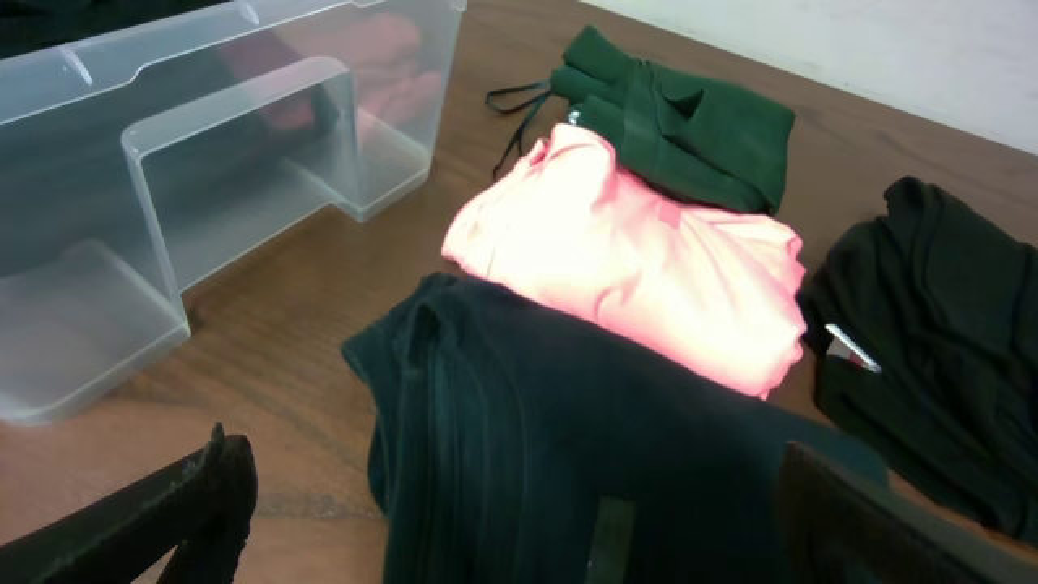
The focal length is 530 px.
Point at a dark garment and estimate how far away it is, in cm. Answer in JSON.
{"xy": [557, 438], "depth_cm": 17.7}
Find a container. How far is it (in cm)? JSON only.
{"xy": [150, 103], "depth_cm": 16.9}
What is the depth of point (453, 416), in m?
0.183
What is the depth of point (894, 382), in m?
0.250
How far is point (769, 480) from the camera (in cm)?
17.2
